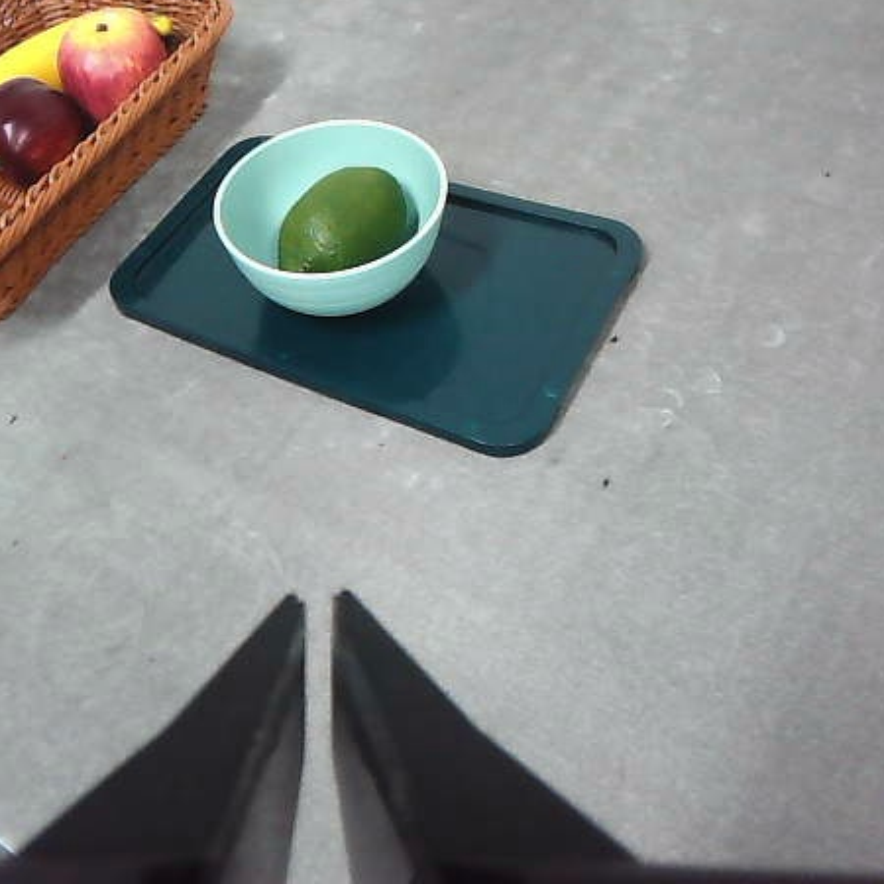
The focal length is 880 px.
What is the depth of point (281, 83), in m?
0.628
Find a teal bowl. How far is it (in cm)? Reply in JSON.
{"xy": [274, 175], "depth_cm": 47.3}
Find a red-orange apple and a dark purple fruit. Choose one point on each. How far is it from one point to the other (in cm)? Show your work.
Red-orange apple: at (112, 48), depth ≈ 54.6 cm
Dark purple fruit: at (26, 126), depth ≈ 53.2 cm
Gap across the image ≈ 7.2 cm
Depth gap = 54.6 - 53.2 = 1.4 cm
Straight-line distance = √(gap across the image² + depth gap²) = √(7.2² + 1.4²) = 7.3 cm
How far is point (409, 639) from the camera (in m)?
0.366
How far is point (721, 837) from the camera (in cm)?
30.6
